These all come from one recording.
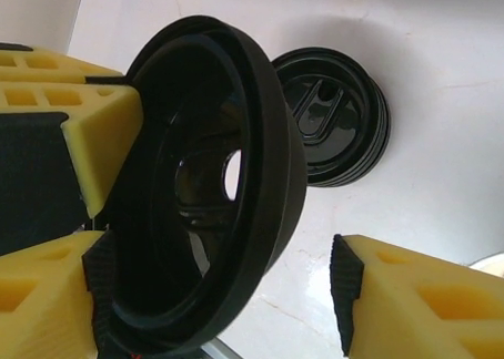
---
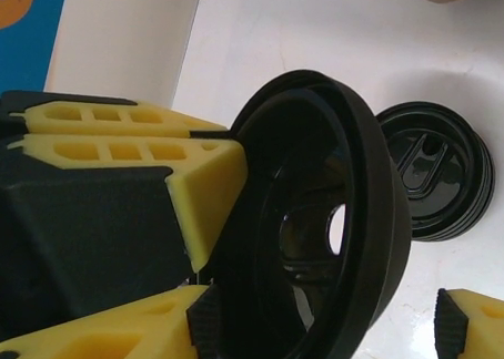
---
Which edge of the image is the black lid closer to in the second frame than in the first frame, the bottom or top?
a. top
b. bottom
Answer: b
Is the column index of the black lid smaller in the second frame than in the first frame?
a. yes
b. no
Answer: b
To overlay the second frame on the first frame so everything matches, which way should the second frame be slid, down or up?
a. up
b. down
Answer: a
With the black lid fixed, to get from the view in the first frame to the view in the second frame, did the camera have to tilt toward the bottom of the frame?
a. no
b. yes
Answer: a
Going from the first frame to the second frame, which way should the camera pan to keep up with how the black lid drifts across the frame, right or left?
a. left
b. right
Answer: b
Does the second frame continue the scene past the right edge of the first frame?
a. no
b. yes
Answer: a
